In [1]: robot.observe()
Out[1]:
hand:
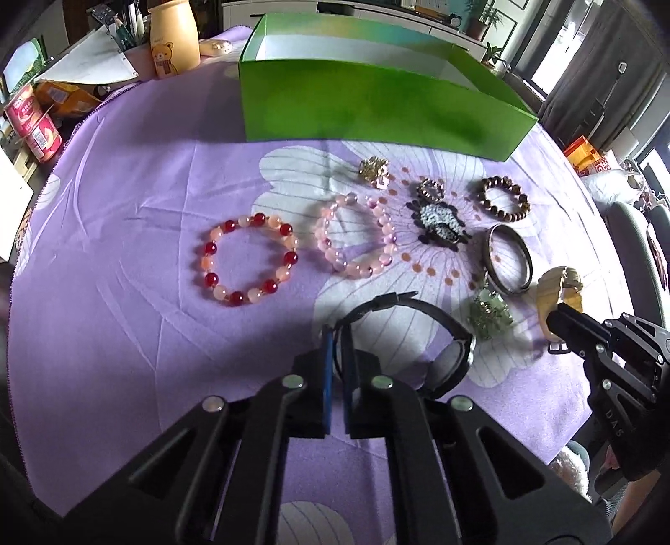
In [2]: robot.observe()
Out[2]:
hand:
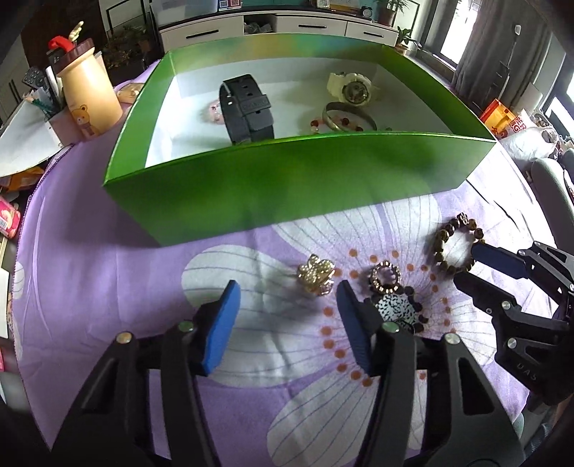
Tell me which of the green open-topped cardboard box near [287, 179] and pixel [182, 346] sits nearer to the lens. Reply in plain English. Between pixel [182, 346] and the green open-topped cardboard box near [287, 179], the nearer to the camera turns out to be pixel [182, 346].
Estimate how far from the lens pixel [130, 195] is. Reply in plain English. Pixel [130, 195] sits 8.5 centimeters from the camera.
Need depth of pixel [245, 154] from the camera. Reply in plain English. The range from the camera to pixel [245, 154] is 8.6 centimeters.
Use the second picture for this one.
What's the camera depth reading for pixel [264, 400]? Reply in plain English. As far as I can tell, pixel [264, 400] is 9.9 centimeters from the camera.
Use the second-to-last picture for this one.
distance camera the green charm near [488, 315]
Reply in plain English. From where the picture was taken, the green charm near [488, 315] is about 14.6 centimeters away.
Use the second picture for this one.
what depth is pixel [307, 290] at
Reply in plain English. The scene depth at pixel [307, 290] is 13.2 centimeters.
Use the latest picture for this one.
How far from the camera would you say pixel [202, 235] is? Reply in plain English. The z-distance from the camera to pixel [202, 235] is 13.9 centimeters.
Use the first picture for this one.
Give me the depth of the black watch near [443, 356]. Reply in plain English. As far as I can tell, the black watch near [443, 356] is 12.2 centimeters from the camera.
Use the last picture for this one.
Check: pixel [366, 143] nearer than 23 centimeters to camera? yes
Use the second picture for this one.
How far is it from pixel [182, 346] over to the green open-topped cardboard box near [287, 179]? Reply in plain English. The estimated distance from the green open-topped cardboard box near [287, 179] to pixel [182, 346] is 8.8 centimeters.
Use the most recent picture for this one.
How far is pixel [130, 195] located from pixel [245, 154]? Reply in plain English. Pixel [130, 195] and pixel [245, 154] sit about 5.9 centimeters from each other.
